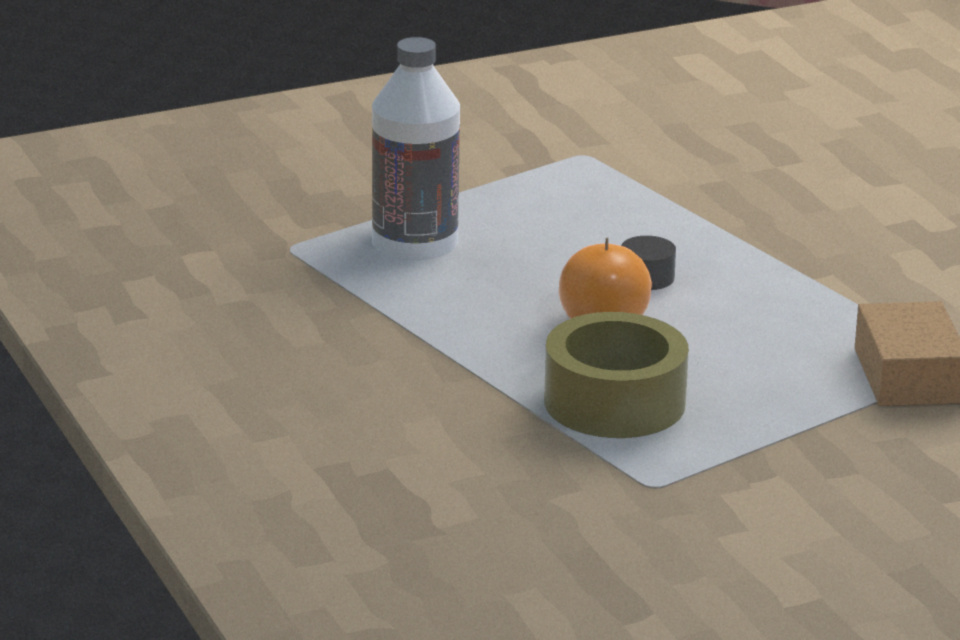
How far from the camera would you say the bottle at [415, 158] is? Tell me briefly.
Roughly 2.47 meters from the viewpoint.
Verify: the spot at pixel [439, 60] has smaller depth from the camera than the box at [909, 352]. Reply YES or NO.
NO
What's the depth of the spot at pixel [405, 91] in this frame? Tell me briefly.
Maybe 2.46 meters.
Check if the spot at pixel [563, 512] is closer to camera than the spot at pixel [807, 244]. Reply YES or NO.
YES
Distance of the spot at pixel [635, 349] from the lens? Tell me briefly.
Approximately 2.33 meters.
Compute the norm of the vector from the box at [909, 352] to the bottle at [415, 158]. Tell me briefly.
Roughly 0.43 meters.
